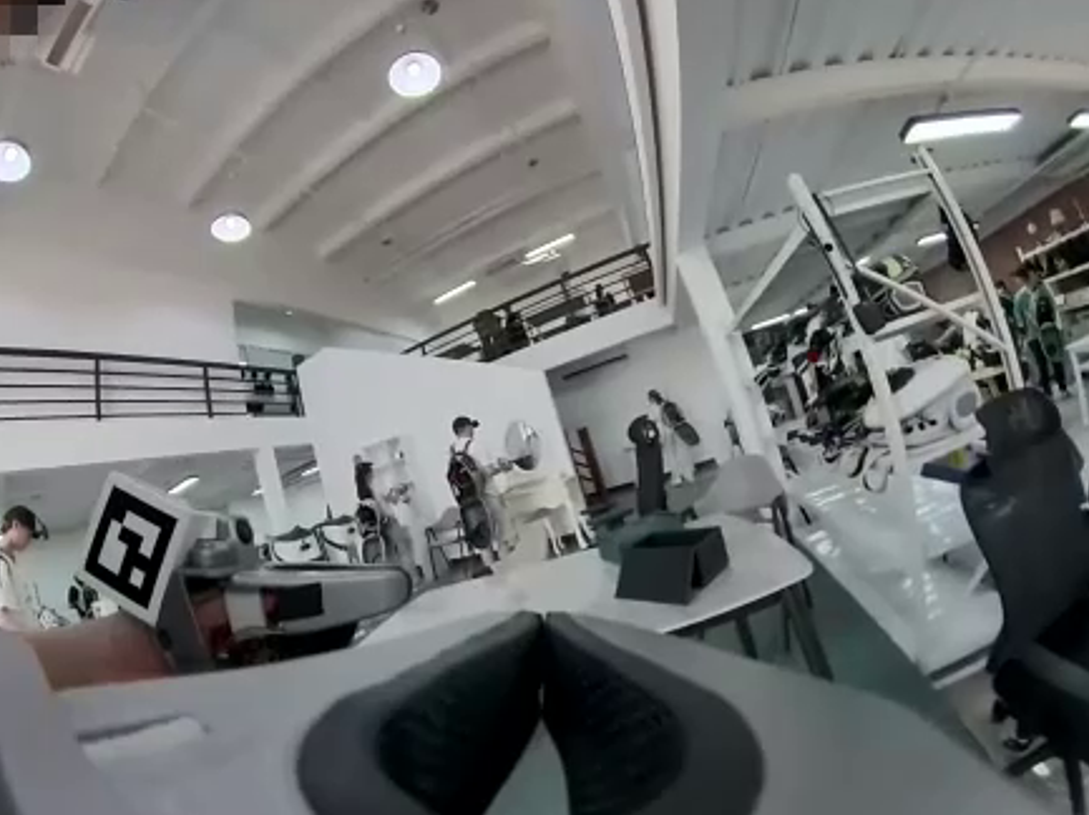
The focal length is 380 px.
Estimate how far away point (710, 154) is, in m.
1.76
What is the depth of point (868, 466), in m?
1.08
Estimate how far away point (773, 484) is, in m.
1.62
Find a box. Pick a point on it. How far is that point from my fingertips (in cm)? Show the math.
Where the fingertips would meet: pixel (515, 600), depth ≈ 10.7 cm
Box: pixel (672, 562), depth ≈ 78.2 cm
Ahead = object depth - fingertip depth = 78.2 - 10.7 = 67.5 cm
Right of the fingertips ≈ 30.2 cm
Down from the fingertips ≈ 25.7 cm
Total distance = √(ahead² + right² + down²) = √(67.5² + 30.2² + 25.7²) = 78.3 cm
